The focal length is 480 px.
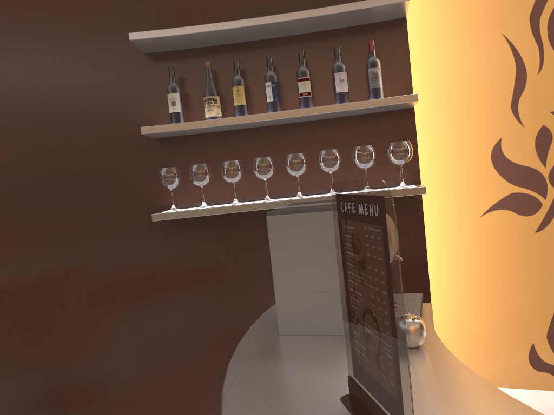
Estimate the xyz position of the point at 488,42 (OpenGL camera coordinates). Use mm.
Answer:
(1301, 1015, -2946)

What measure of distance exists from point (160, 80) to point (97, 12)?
474mm

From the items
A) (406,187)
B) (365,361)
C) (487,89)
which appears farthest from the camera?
(487,89)

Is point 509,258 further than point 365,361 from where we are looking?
Yes

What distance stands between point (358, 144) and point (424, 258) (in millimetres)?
678

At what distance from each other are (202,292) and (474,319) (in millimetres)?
1804

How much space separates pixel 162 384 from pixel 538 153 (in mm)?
2584

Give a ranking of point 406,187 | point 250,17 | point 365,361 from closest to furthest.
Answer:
point 365,361 → point 406,187 → point 250,17

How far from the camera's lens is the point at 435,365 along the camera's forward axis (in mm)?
1015

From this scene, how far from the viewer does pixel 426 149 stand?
315cm

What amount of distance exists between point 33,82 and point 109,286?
3.73 feet

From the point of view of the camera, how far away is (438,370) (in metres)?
0.99

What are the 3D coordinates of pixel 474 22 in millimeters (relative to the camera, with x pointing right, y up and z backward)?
(1222, 1142, -2965)

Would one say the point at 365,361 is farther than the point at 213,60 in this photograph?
No

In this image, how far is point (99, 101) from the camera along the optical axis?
2522 millimetres

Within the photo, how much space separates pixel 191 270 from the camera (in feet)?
8.53

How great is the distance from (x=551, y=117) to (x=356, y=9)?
58.6 inches

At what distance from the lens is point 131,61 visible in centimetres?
252

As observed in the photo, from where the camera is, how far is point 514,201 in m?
2.98

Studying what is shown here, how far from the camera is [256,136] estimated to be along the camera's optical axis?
2534 mm

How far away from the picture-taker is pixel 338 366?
1.06 metres

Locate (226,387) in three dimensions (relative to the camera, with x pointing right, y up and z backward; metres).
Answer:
(-0.11, -0.38, -1.01)
